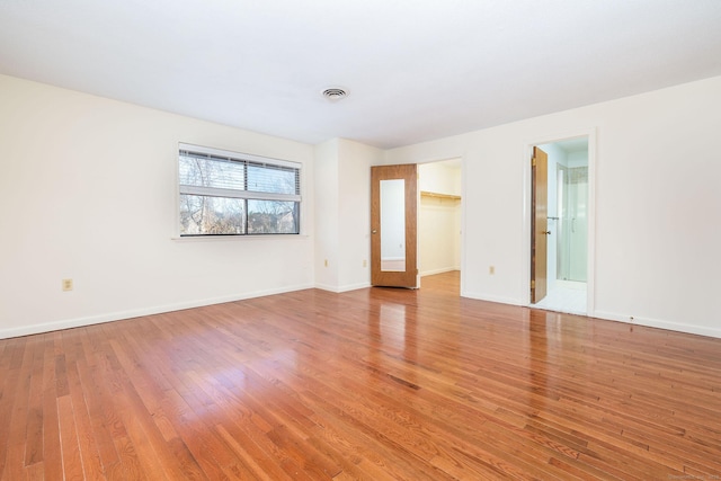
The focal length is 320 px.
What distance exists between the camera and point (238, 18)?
2031 mm

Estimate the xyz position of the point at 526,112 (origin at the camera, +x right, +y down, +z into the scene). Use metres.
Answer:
(1.92, -1.49, 3.67)

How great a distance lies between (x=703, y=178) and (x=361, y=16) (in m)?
3.36

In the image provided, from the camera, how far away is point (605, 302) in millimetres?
3412

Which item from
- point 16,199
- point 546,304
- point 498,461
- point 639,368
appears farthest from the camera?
point 546,304

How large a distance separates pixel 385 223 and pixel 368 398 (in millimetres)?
3703

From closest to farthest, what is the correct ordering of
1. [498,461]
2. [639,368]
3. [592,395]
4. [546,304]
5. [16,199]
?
[498,461]
[592,395]
[639,368]
[16,199]
[546,304]

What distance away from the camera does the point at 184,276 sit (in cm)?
389

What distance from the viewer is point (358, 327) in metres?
3.20

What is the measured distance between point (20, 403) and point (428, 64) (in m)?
3.54

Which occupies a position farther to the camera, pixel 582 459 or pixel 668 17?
pixel 668 17

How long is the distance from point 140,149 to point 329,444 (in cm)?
368

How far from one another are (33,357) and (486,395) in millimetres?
3329

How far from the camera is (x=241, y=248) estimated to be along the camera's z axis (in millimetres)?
4406

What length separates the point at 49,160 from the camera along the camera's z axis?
3.02 metres

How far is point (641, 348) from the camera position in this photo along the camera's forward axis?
2.59m

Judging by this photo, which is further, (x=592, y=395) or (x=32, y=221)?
(x=32, y=221)

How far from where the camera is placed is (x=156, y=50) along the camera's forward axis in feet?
7.82

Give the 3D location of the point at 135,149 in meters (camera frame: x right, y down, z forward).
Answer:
(-2.49, -1.01, 3.51)

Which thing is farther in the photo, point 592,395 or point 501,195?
point 501,195

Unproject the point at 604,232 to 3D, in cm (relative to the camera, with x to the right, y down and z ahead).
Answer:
(262, -8, 340)

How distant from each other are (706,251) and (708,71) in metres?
1.57

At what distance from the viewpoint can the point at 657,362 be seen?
2334 mm
